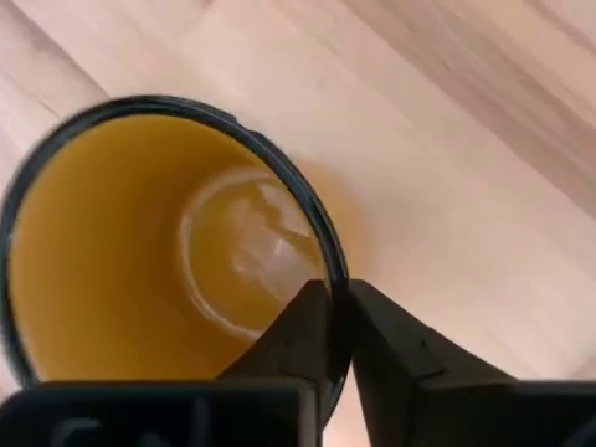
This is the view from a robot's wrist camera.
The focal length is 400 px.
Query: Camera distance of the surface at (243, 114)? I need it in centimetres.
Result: Looks like 20.6 centimetres.
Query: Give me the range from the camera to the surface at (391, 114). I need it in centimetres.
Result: Roughly 18.7 centimetres.
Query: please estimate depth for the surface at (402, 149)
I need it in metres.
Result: I'd say 0.186 metres.
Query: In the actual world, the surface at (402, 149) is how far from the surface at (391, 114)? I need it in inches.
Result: Best guess: 0.7 inches.
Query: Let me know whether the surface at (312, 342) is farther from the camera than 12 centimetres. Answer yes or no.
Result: no
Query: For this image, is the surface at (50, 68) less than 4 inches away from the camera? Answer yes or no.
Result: no
